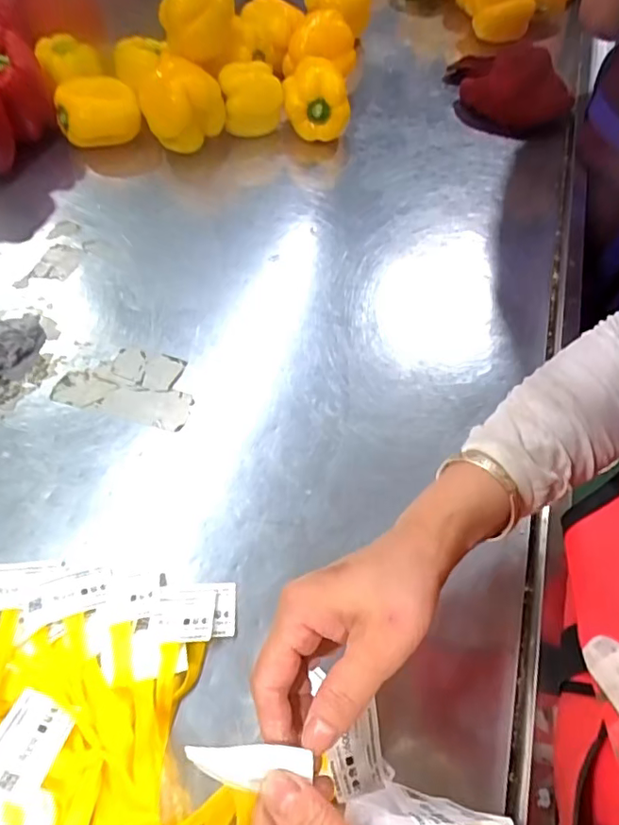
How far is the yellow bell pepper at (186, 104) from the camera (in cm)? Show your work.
Edge pixels: (161, 57), (219, 135)
Physical size ~ 12.0 cm
Size in the image = sqrt((219 - 161)**2 + (135 - 57)**2) = 97 px
Focal length ~ 530 px
Depth = focal length * physical size / size in the image = 530 * 12.0 / 97 = 65.6 cm
